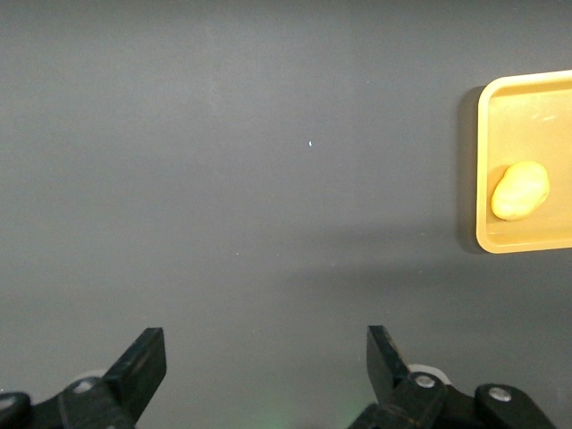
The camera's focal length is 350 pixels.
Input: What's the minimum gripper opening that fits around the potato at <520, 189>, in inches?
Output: 3 inches
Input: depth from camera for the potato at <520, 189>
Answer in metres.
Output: 0.51 metres
